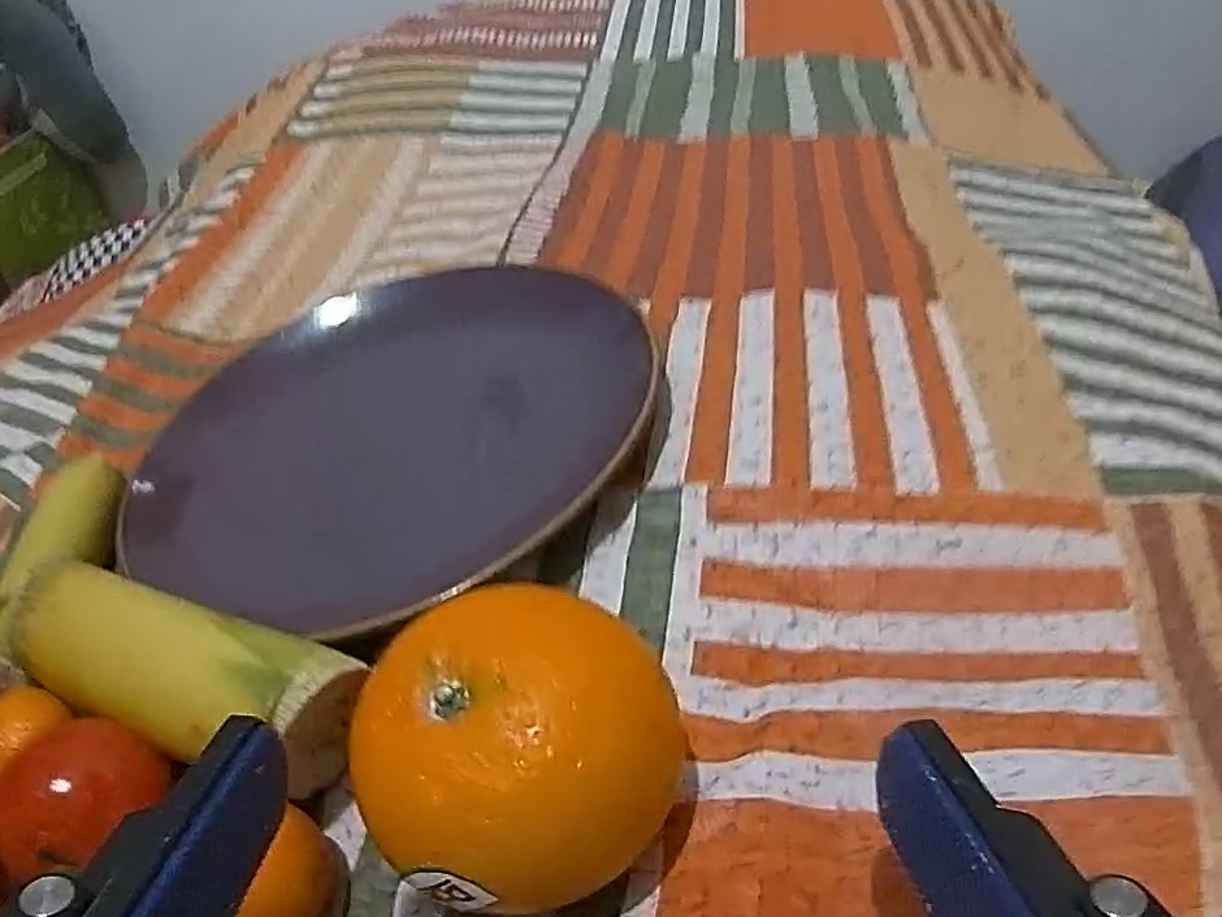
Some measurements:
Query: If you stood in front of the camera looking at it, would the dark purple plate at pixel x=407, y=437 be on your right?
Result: Yes.
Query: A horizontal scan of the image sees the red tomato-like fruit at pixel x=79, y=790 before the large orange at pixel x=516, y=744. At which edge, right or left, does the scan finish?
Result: Right.
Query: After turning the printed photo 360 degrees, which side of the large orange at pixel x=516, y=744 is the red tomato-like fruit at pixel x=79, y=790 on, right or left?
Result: Left.
